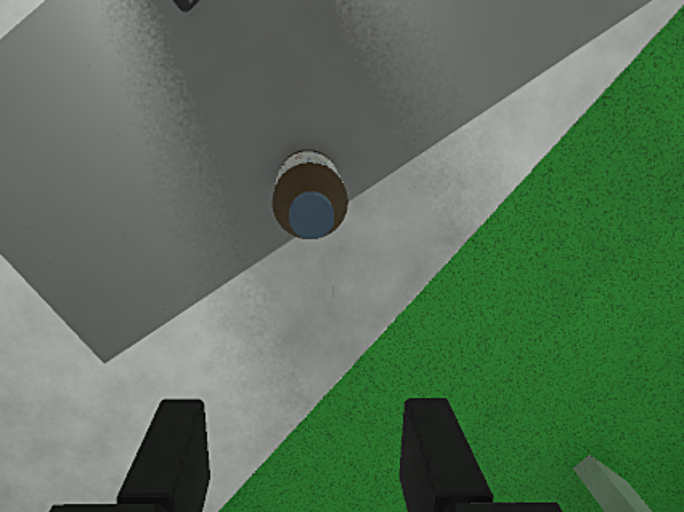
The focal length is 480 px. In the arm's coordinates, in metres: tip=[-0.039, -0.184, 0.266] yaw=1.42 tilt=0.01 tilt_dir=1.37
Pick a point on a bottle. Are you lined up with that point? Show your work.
Bottle: pixel (310, 204)
Spot straight below the gripper: (300, 214)
Offset right in the image ≈ 0.007 m
Offset up in the image ≈ 0.007 m
Image right, in the arm's axes = (cos(yaw), sin(yaw)) = (cos(1.42), sin(1.42)) = (0.150, 0.989)
Image up, in the arm's axes = (-sin(yaw), cos(yaw)) = (-0.989, 0.150)
Move = offset right · image right + offset up · image up = 0.007 · (0.150, 0.989) + 0.007 · (-0.989, 0.150) = (-0.006, 0.008) m
Target = tip + move = (-0.039, -0.184) + (-0.006, 0.008) = (-0.045, -0.176) m
Length of the move = √((-0.006)² + 0.008²) = 0.010 m
Lined up (within 0.02 m)? 0.010 < 0.02, so yes
